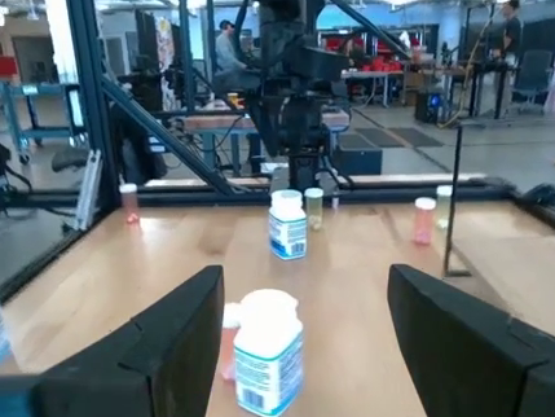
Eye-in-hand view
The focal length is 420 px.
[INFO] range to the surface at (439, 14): 443.2cm.
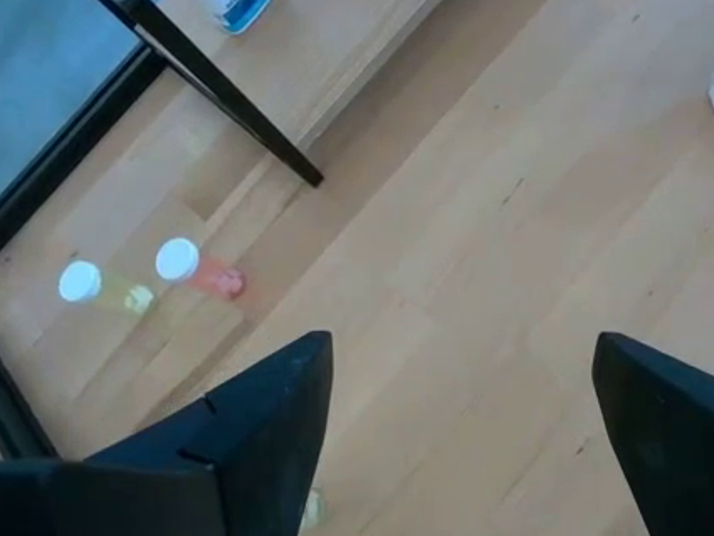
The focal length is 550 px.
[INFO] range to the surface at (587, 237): 31.2cm.
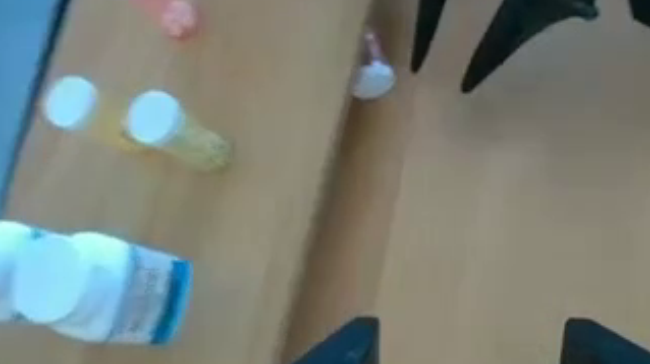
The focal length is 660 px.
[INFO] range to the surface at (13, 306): 34.5cm.
